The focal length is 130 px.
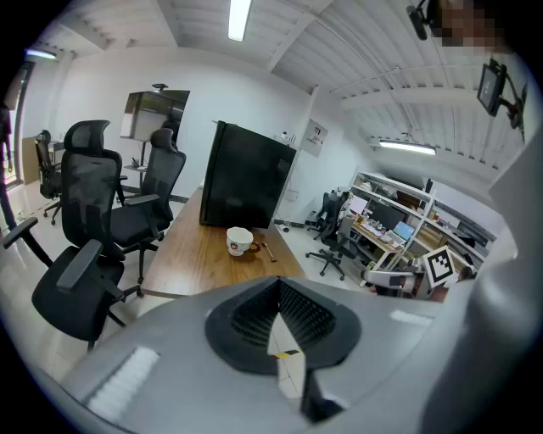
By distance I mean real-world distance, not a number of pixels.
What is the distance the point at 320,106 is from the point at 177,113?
227.1 centimetres

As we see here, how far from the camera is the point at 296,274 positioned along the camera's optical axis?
51.0 cm

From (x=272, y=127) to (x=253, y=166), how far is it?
1.889 metres

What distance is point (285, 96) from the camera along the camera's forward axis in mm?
1732

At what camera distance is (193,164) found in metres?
1.763

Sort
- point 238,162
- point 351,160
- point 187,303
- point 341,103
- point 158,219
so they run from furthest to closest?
point 351,160
point 341,103
point 158,219
point 238,162
point 187,303

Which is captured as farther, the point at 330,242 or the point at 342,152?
the point at 342,152

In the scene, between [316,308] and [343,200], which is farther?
[343,200]

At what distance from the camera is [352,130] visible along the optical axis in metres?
2.331

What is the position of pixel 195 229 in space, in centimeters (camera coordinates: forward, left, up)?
(53.5, 35.8, -6.6)

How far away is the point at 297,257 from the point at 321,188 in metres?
1.641

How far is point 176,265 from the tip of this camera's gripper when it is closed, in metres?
0.409

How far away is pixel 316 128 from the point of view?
2019 mm

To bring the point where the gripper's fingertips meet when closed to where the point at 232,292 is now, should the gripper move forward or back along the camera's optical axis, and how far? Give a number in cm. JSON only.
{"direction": "back", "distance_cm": 3.2}

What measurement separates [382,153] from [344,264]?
10.959ft

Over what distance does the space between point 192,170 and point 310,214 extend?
2.505 meters

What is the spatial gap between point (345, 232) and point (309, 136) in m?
1.736

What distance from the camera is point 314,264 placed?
5.846 ft

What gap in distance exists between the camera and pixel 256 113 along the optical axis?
1735mm

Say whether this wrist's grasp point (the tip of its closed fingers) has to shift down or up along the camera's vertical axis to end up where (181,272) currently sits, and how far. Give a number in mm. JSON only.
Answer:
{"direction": "down", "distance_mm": 125}

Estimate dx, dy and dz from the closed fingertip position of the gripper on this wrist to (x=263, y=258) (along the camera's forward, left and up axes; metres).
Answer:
(0.429, 0.052, -0.134)

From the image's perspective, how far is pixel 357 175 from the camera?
295.5 cm

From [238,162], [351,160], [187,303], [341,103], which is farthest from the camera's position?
[351,160]

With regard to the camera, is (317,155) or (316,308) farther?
(317,155)

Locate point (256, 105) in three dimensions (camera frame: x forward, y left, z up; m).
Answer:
(1.677, 0.270, 1.759)

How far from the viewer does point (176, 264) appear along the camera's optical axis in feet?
1.135

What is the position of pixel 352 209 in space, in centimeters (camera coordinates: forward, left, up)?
(264.3, -179.0, 12.0)
